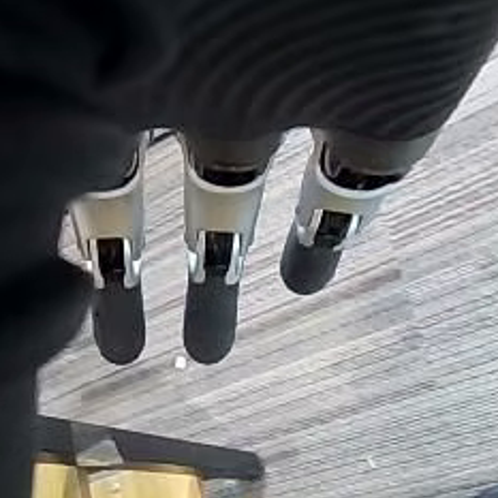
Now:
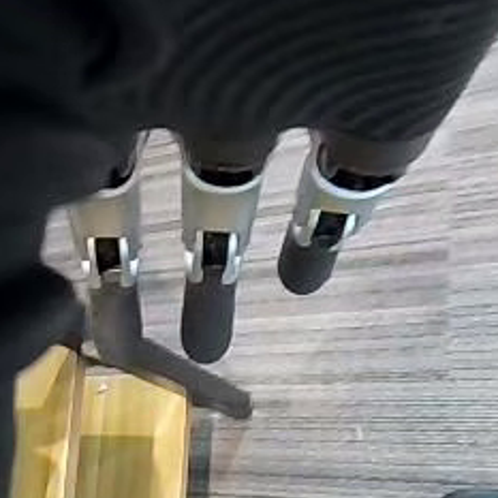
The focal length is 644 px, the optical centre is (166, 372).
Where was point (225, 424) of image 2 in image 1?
[242, 488]
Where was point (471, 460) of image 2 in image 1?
[485, 458]
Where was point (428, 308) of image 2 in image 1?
[398, 327]
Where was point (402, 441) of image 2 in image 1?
[414, 458]
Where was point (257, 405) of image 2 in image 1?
[267, 461]
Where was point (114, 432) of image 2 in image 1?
out of view
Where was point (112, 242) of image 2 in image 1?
on the gripper
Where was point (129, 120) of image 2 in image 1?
on the gripper
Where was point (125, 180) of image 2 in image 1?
on the gripper
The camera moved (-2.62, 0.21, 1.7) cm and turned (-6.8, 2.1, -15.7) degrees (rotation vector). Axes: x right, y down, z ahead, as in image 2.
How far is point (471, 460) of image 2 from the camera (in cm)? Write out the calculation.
In image 1: (485, 458)
Lens distortion: small
Without the rotation = (485, 458) rotated by (6.8, -2.1, 15.7) degrees = (428, 458)
Disparity in x = 428 - 471 = -43 px
Pixels from centre = 428 - 166 = 262 px
Depth = (focal length * move right - pixels from centre * move ahead) / disparity = (644 * (-2.62) - 262 * 1.7) / (-43) = (-1687.28 - 445.4) / (-43) = -2132.68 / (-43) = 49.6 cm
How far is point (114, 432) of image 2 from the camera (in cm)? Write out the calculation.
In image 1: out of view, so can't triangulate
Estimated depth ~ 55.4 cm
